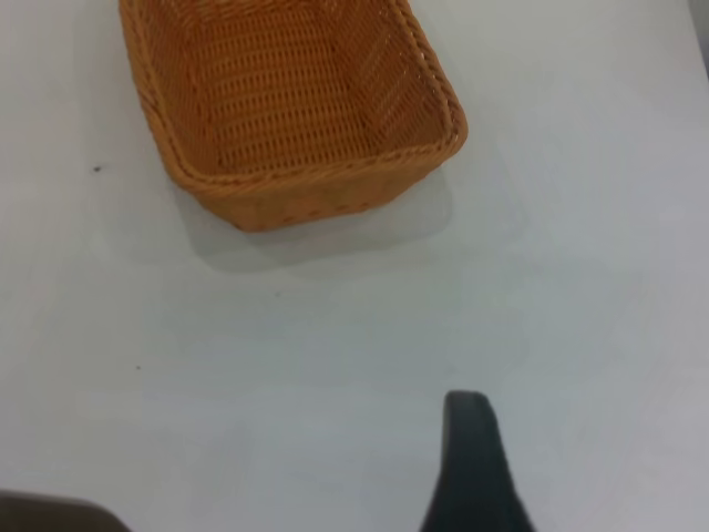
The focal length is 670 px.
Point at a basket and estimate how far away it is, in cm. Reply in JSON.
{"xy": [294, 111], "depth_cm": 55.4}
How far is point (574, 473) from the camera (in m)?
0.426
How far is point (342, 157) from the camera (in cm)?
53.4
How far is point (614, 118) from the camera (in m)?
0.583
